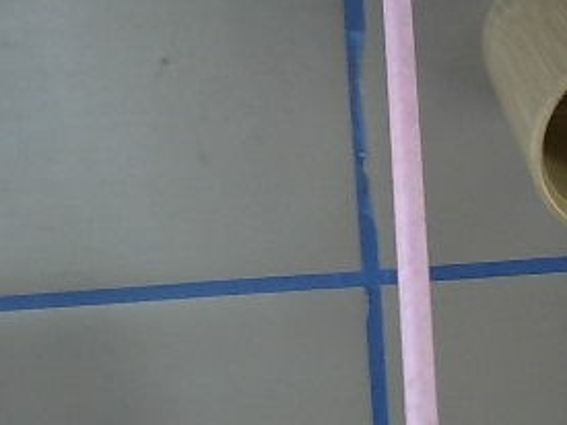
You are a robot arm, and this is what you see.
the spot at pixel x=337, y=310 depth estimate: 535 mm
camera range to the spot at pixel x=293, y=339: 545 mm
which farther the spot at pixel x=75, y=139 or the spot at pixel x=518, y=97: the spot at pixel x=75, y=139
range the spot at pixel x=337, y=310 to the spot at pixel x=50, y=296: 158 mm
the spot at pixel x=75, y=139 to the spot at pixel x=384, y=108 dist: 156 mm
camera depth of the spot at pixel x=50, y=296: 538 mm
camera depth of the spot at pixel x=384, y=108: 480 mm
